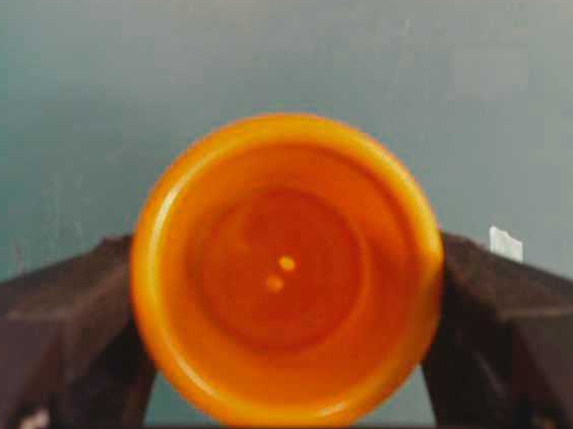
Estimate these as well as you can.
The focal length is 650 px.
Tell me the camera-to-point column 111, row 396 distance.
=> 0.117 m.
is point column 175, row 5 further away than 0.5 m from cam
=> No.
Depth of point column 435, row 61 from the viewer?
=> 0.246 m.
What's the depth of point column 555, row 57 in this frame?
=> 0.245 m.
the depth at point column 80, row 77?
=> 0.245 m.
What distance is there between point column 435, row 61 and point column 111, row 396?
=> 0.181 m.
